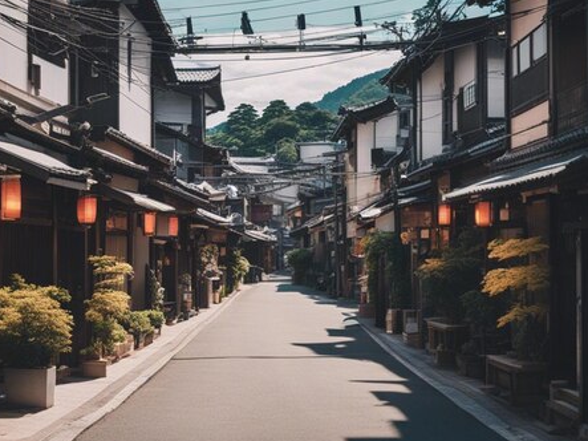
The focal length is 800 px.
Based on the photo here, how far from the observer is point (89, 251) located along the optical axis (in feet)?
63.2

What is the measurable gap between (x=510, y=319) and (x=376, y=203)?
21.7 m

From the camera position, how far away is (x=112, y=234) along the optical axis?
22193 millimetres

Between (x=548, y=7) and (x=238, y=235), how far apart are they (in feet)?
136

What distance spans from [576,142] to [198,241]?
87.9 feet

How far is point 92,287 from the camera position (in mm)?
18740

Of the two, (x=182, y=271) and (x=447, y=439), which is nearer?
(x=447, y=439)

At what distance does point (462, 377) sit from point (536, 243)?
459 cm

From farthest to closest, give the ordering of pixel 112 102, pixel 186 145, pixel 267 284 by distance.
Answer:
pixel 267 284 → pixel 186 145 → pixel 112 102

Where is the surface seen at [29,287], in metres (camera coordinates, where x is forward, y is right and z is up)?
(14.16, -4.66, -1.18)

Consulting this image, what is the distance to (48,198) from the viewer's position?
16.2m

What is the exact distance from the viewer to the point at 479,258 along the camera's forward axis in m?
20.0

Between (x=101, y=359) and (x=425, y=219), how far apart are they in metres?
11.9

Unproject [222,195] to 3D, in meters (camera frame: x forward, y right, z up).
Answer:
(44.46, -3.98, 1.37)

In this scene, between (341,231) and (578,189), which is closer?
(578,189)

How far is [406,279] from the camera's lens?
28.6m

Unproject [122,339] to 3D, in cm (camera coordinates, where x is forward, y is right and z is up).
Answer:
(1836, -392, -272)

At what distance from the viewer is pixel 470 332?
65.5 ft

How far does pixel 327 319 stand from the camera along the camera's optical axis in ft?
114

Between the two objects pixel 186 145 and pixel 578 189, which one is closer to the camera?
pixel 578 189

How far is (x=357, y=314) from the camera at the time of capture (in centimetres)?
3750

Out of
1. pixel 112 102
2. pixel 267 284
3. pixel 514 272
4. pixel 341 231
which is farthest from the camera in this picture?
pixel 267 284

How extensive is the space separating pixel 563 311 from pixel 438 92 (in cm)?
1662
